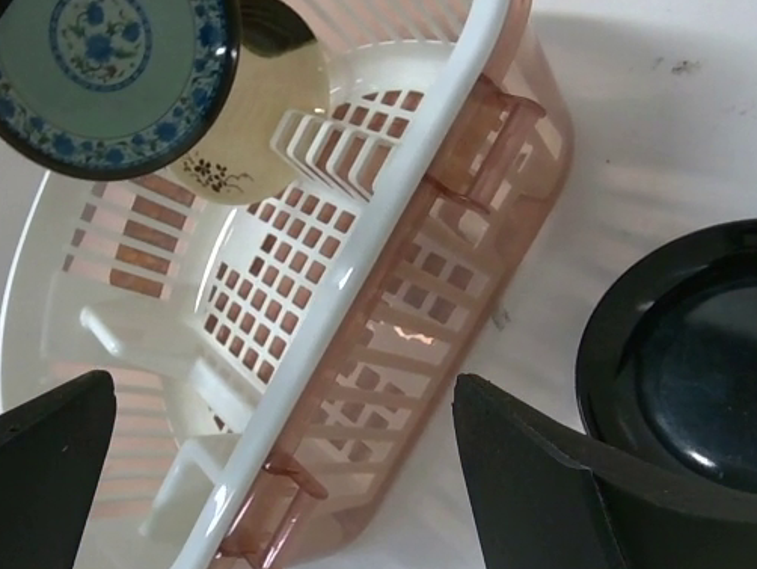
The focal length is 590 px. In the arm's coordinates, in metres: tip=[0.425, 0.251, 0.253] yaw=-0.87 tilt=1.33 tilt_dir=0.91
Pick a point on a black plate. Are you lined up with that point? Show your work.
Black plate: at (698, 350)
Going straight down, the gripper lands at: (577, 472)
Offset right in the image: about 0.069 m
Offset up in the image: about 0.051 m
Image right, in the arm's axes = (cos(yaw), sin(yaw)) = (cos(-0.87), sin(-0.87)) = (0.645, -0.764)
Image up, in the arm's axes = (-sin(yaw), cos(yaw)) = (0.764, 0.645)
Move = offset right * image right + offset up * image up = 0.069 * (0.645, -0.764) + 0.051 * (0.764, 0.645) = (0.083, -0.020) m
New position = tip + move = (0.425, 0.251) + (0.083, -0.020) = (0.508, 0.231) m
Length of the move = sqrt(0.083^2 + (-0.020)^2) = 0.085 m
Lined up (within 0.02 m)? 0.085 >= 0.02, so no
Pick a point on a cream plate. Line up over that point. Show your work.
Cream plate: at (275, 89)
Going straight down, the gripper lands at: (577, 472)
Offset right in the image: about -0.149 m
Offset up in the image: about 0.287 m
Image right, in the arm's axes = (cos(yaw), sin(yaw)) = (cos(-0.87), sin(-0.87)) = (0.645, -0.764)
Image up, in the arm's axes = (-sin(yaw), cos(yaw)) = (0.764, 0.645)
Move = offset right * image right + offset up * image up = -0.149 * (0.645, -0.764) + 0.287 * (0.764, 0.645) = (0.123, 0.299) m
New position = tip + move = (0.425, 0.251) + (0.123, 0.299) = (0.548, 0.550) m
Length of the move = sqrt(0.123^2 + 0.299^2) = 0.323 m
Lined up before moving (within 0.02 m)? 0.323 >= 0.02, so no
